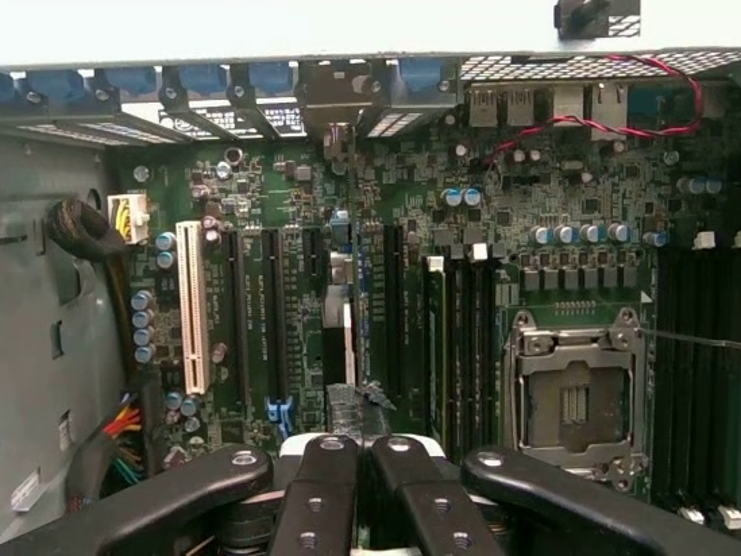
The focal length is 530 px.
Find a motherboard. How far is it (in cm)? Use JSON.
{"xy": [442, 275], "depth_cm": 24.8}
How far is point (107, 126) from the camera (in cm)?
18.1
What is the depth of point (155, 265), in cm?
27.1
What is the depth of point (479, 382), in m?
0.277
